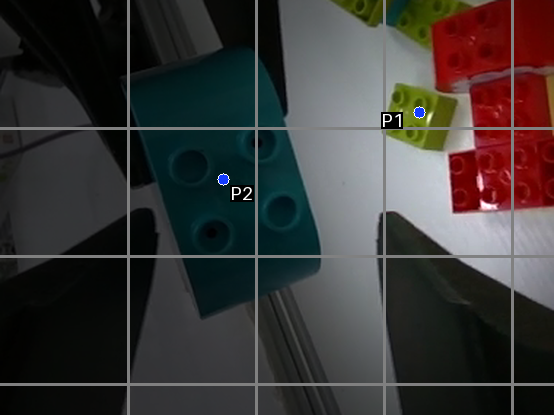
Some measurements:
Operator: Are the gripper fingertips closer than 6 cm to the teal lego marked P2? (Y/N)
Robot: Y.
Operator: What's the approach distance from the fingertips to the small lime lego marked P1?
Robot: Roughly 13.9 cm.
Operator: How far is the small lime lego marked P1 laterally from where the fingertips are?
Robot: 7.8 cm to the right.
